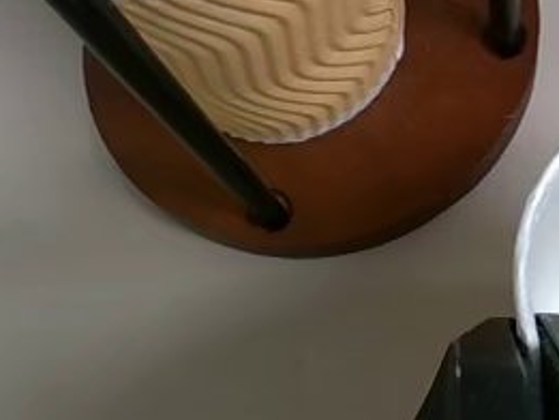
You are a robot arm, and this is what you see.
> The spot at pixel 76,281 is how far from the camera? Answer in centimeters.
20.6
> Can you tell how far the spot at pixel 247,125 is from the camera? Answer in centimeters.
18.3
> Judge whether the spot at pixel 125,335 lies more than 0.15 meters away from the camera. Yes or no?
yes
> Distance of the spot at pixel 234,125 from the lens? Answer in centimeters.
18.4
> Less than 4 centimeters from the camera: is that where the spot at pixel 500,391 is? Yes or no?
no
